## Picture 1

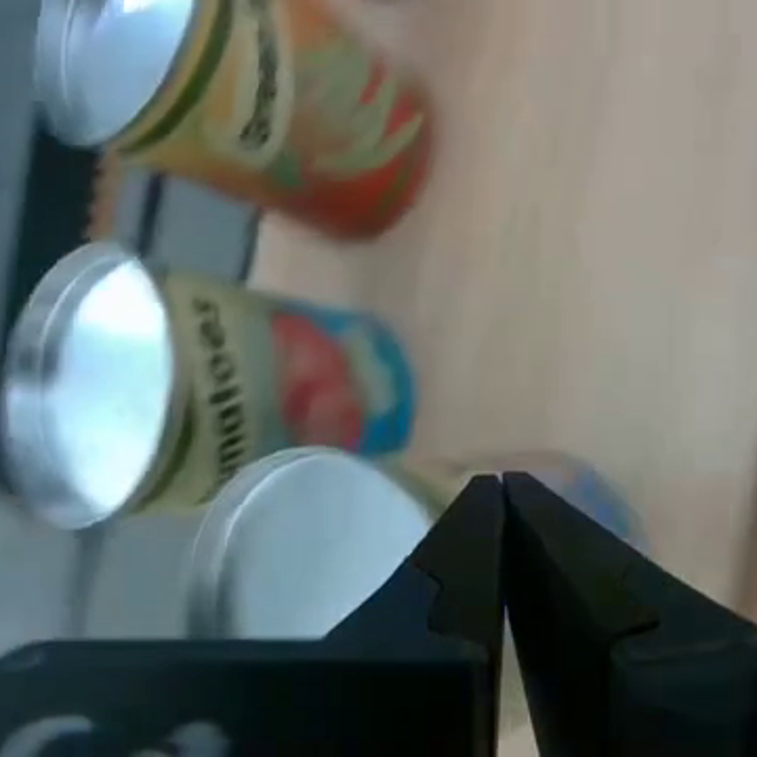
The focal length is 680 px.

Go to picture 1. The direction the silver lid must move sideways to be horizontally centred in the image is right.
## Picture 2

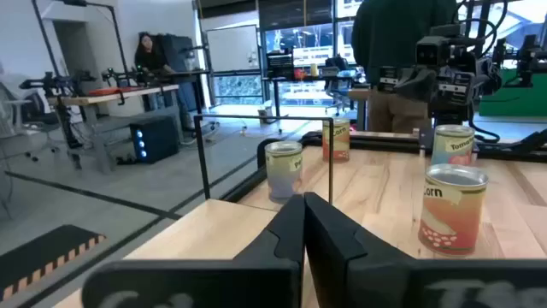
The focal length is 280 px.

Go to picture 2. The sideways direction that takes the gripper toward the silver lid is right.
